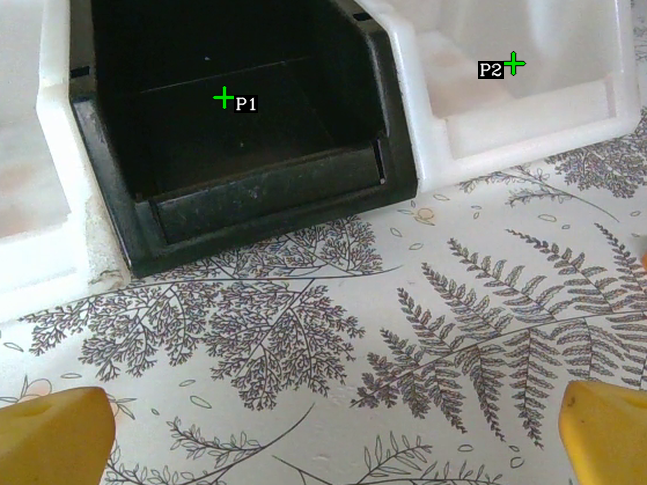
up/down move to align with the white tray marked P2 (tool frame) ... up by 0.051 m
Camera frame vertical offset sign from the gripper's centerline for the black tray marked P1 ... up
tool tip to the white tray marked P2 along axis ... 0.231 m
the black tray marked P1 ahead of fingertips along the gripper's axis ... 0.229 m
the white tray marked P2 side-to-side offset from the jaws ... right by 0.115 m
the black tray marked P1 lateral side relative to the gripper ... left
